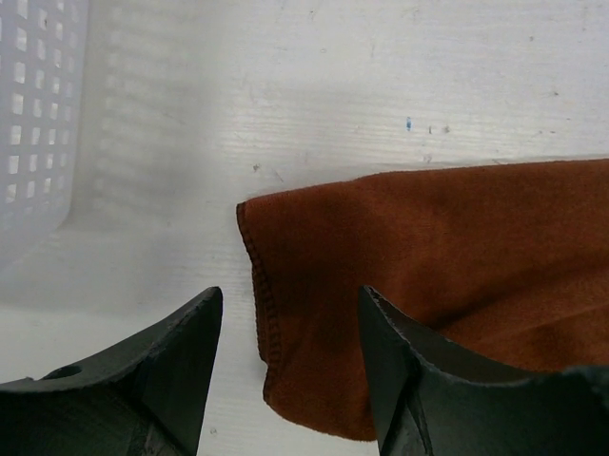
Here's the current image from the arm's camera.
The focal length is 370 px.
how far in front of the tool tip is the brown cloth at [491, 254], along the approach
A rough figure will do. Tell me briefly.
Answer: Around 31 mm forward.
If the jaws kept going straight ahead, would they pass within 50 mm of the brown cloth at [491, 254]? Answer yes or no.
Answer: no
